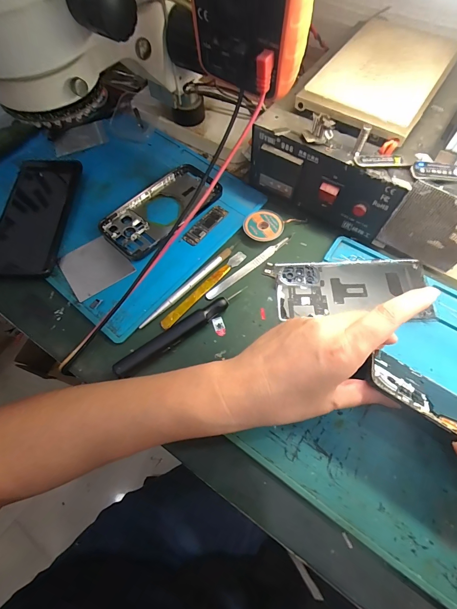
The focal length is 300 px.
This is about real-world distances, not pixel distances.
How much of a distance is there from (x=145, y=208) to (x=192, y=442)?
26.0 cm

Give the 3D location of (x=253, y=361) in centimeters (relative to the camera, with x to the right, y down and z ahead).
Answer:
(1.8, 4.2, 21.7)

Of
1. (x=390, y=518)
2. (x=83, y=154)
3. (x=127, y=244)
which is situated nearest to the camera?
(x=390, y=518)

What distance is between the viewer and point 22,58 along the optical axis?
0.634 feet

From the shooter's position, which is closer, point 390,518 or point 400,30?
point 390,518

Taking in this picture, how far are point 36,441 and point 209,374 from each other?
0.13 meters

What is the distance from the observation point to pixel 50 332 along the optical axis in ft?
0.96

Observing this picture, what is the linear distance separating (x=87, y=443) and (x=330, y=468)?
0.19 metres

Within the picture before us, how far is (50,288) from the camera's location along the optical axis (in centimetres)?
30.5

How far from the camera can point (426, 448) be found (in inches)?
9.54

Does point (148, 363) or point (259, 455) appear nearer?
point (259, 455)

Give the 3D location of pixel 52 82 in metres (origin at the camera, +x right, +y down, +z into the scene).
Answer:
(-0.128, -0.162, 0.215)

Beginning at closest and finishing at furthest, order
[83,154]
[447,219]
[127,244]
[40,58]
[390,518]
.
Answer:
1. [40,58]
2. [390,518]
3. [447,219]
4. [127,244]
5. [83,154]

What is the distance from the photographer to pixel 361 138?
0.26 m

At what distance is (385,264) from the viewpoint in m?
0.32

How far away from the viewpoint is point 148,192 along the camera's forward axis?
35.6 cm

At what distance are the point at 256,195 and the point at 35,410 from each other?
31.0cm

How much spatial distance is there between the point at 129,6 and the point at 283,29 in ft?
0.33

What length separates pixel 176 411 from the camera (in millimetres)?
203

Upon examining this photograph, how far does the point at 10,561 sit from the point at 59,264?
38.42 inches

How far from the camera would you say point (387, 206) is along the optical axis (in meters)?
0.28

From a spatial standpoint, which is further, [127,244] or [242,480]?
[127,244]

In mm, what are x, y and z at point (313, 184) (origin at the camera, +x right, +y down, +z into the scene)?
(88, -125, 307)
